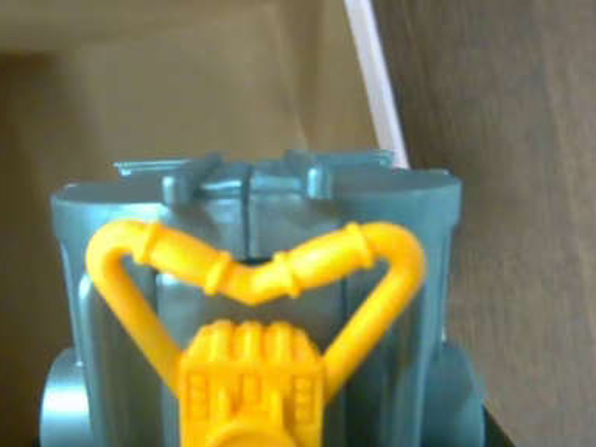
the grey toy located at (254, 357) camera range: 0.060m
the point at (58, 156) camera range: 0.224m
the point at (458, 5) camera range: 0.264m
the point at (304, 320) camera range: 0.069m
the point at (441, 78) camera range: 0.264m
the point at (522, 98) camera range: 0.274m
